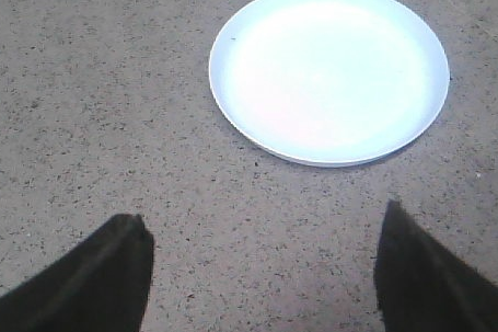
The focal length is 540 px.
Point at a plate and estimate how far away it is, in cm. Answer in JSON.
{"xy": [331, 73], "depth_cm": 42.7}
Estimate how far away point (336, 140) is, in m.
0.389
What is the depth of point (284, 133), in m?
0.393
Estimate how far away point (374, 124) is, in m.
0.397
